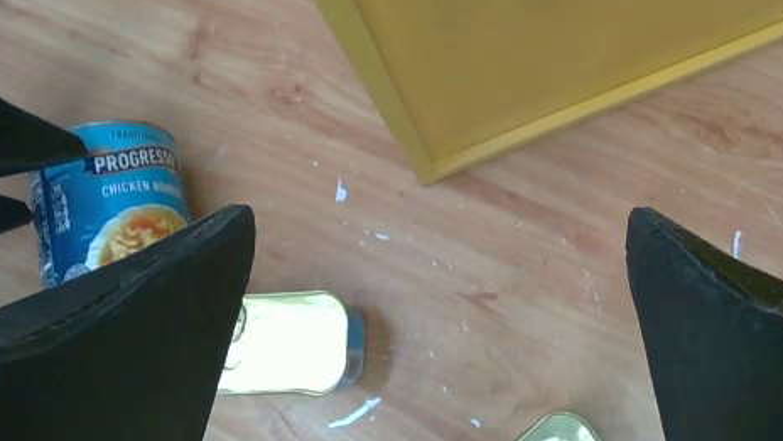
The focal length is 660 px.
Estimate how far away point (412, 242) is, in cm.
42.1
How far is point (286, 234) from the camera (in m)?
0.43
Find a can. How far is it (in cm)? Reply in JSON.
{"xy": [102, 206], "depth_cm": 36.2}
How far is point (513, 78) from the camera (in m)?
0.35
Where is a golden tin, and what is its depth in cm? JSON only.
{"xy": [299, 342], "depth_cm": 35.8}
